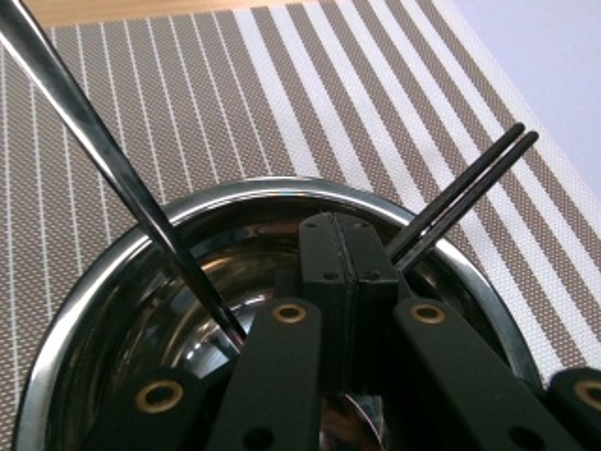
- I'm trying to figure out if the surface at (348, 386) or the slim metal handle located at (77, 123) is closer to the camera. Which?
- The surface at (348, 386)
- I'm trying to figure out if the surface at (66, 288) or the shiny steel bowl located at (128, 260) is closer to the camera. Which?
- The shiny steel bowl located at (128, 260)
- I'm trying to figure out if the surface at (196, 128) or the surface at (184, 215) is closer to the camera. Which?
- The surface at (184, 215)
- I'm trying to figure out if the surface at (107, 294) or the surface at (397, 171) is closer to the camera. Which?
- The surface at (107, 294)
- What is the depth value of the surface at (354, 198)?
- 5.4 in
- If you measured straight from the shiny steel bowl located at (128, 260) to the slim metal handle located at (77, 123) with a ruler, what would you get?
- 1.6 in
